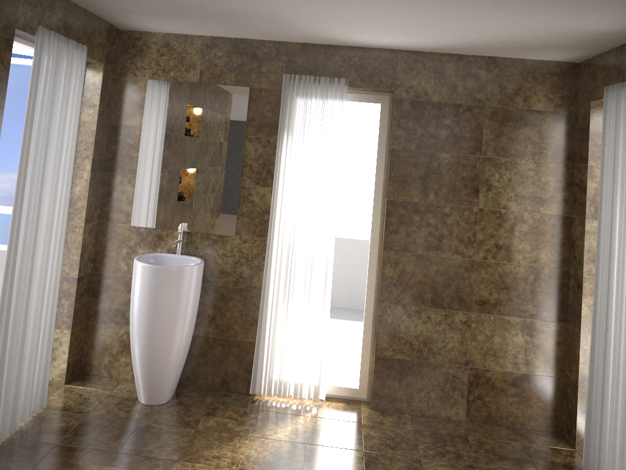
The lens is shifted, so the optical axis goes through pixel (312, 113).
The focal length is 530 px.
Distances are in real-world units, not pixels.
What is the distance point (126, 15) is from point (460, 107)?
2382 millimetres

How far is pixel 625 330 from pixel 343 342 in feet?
9.13

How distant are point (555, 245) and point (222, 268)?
2317mm

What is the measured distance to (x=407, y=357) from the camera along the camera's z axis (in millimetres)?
3617

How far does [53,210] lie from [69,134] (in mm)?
467

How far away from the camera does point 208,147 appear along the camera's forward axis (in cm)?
384

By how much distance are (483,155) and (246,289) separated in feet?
6.28

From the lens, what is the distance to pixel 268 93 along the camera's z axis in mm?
3851

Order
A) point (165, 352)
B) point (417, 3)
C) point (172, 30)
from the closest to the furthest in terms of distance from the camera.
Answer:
point (417, 3), point (165, 352), point (172, 30)

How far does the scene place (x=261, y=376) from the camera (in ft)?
11.8

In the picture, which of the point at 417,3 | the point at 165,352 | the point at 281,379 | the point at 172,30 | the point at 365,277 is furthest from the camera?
the point at 365,277

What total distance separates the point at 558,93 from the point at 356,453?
264cm

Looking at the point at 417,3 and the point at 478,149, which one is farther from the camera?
the point at 478,149

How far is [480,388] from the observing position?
3.56 metres

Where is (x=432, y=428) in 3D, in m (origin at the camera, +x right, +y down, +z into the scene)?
(0.77, 2.04, 3.42)

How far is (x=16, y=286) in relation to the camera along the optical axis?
2.88 metres

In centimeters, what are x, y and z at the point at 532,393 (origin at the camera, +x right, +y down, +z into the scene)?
(147, 188, 354)

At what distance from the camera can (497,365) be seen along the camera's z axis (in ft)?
11.7

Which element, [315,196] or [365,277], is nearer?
[315,196]

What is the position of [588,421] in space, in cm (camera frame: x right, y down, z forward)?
(158, 177, 303)

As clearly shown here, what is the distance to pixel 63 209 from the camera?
3284mm

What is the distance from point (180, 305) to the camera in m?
3.38

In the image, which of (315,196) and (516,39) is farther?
(315,196)
